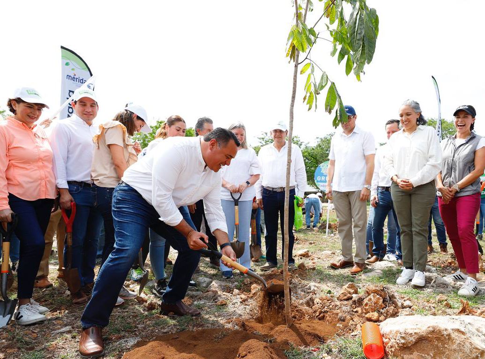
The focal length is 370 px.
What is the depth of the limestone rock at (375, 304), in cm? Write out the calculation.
Opposite edges: (362, 306), (384, 306)
True size ~ 20.7 cm
Apparent size = 384 - 362 = 22 px
Depth = focal length * true size / apparent size = 370 * 20.7 / 22 = 348.1 cm
